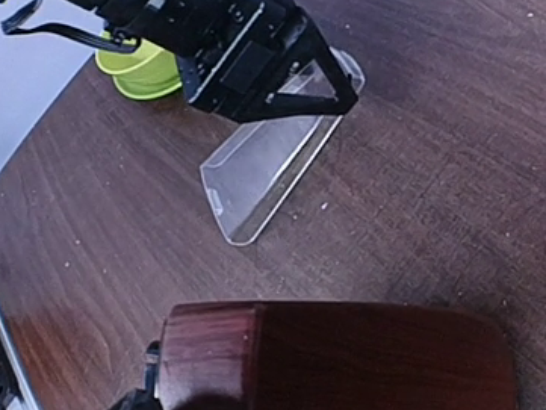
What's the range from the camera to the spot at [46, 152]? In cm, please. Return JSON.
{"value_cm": 52.4}

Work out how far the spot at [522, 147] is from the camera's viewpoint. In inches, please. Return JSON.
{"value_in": 11.3}

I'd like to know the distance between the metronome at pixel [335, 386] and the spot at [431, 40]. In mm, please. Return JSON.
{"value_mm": 299}

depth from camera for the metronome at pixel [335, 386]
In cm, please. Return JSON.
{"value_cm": 11.4}

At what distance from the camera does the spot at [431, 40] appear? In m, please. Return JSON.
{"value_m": 0.346}

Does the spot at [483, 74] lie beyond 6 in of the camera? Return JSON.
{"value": true}

